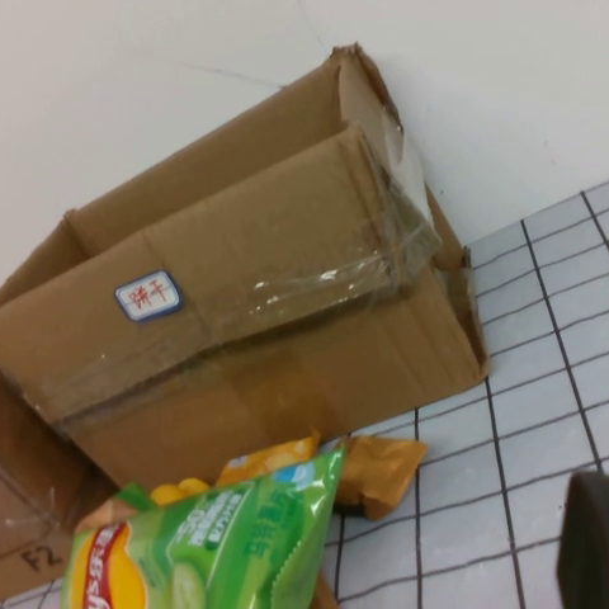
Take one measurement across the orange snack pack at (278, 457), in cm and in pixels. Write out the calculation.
Actual size ~ 6.5 cm
Endpoints: (220, 477), (317, 444)
Size in pixels = sqrt((317 - 220)**2 + (477 - 444)**2) = 102 px
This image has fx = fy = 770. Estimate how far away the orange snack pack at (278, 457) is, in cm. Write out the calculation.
Distance from the camera = focal length * actual size / size in pixels = 770 * 6.5 / 102 = 49.1 cm
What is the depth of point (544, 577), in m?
0.34
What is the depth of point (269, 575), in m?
0.30
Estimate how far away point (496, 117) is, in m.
0.56
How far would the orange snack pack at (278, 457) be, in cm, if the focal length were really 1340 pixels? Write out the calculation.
Distance from the camera = focal length * actual size / size in pixels = 1340 * 6.5 / 102 = 85.4 cm
